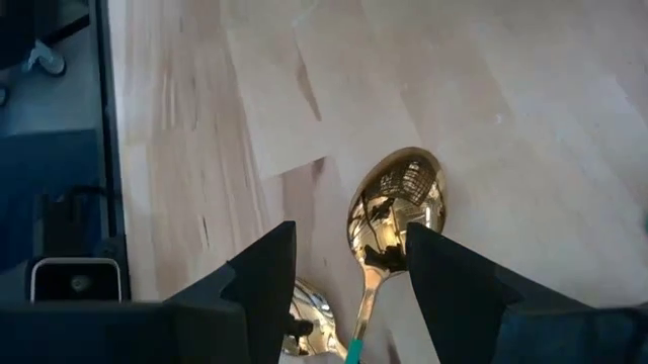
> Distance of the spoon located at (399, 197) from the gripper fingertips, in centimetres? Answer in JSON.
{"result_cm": 5}
